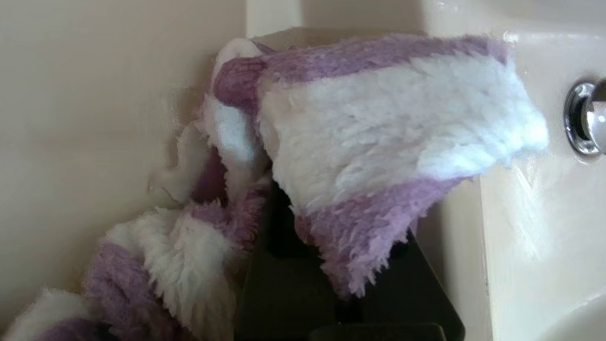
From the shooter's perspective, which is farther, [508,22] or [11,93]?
[508,22]

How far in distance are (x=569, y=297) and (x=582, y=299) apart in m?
0.02

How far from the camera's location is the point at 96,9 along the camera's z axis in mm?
130

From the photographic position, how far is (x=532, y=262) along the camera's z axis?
29.8 cm

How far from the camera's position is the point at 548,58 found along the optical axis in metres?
0.30

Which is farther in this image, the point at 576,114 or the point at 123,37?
the point at 576,114

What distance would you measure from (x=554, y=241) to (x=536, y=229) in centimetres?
2.2

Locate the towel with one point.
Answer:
(381,135)

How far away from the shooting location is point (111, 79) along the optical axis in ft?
0.44

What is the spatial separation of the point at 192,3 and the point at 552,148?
0.29 meters

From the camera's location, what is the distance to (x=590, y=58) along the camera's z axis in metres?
0.32

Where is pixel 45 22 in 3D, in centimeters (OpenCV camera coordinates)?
(-8.5, -4.9, 12.3)

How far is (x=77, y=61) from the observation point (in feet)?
0.42

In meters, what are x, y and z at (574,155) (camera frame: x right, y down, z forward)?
(0.218, -0.013, 0.321)

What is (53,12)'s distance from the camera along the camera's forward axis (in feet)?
0.41

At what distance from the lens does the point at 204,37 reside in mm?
146
